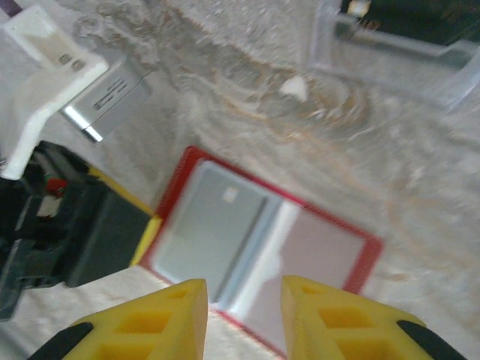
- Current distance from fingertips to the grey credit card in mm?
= 125
